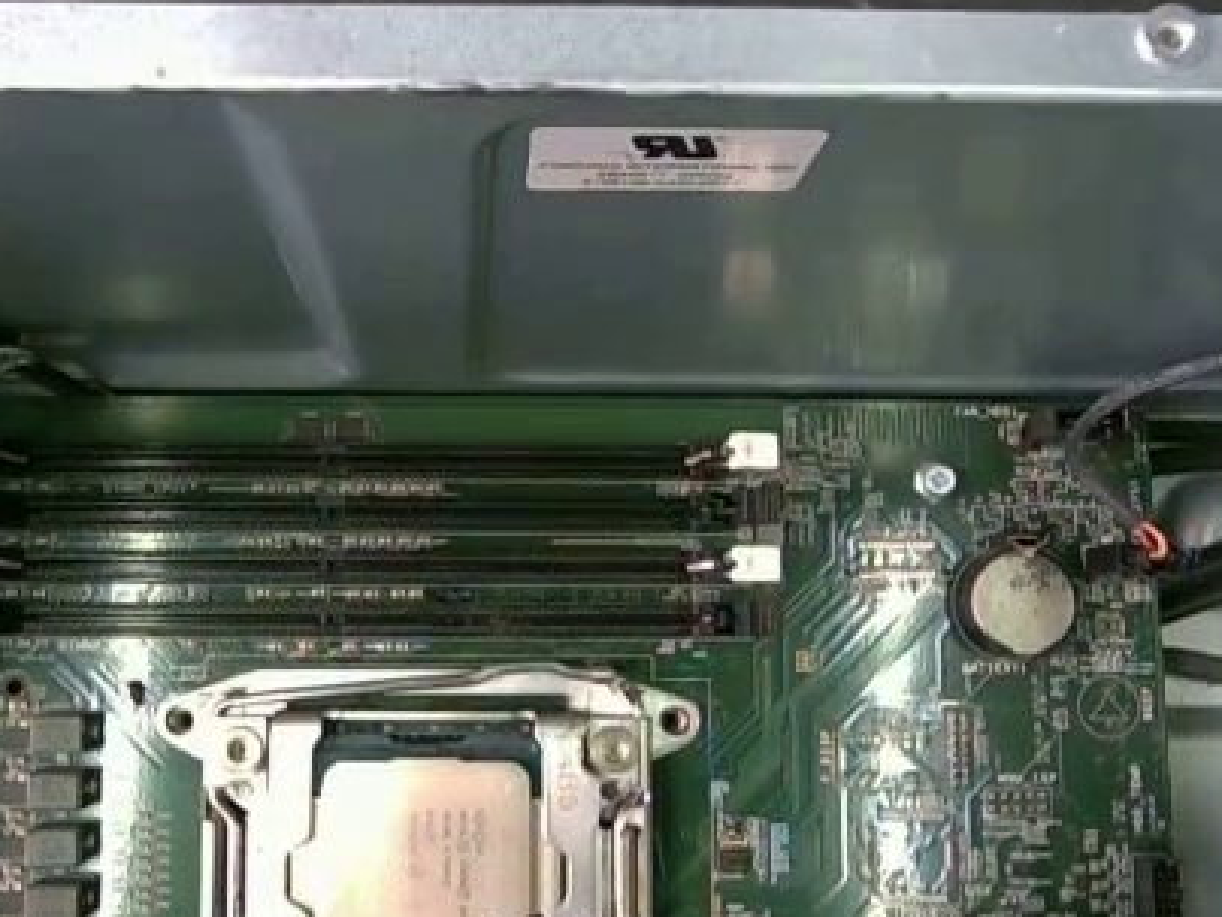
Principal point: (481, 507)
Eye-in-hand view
<question>With axes x right, y up, z forward, give the vector in centimetres that goes from the camera to the coin battery.</question>
<answer>10.1, -1.6, 22.6</answer>
